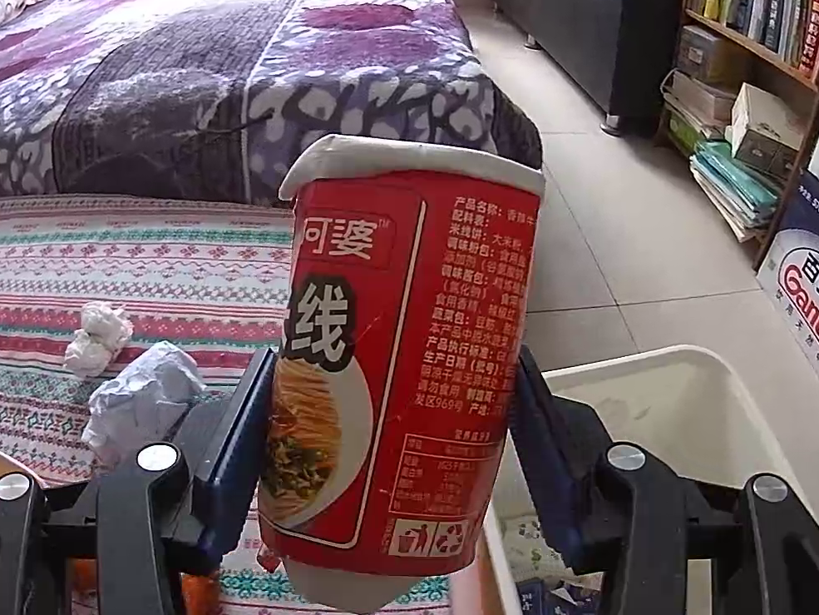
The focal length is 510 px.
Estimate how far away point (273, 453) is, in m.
0.09
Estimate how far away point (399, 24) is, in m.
0.71
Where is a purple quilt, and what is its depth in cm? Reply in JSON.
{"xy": [156, 86], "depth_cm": 55.7}
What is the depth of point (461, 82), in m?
0.55
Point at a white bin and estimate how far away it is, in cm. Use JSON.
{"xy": [678, 401], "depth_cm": 36.2}
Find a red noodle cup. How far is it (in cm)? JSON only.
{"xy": [411, 240], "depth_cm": 9.3}
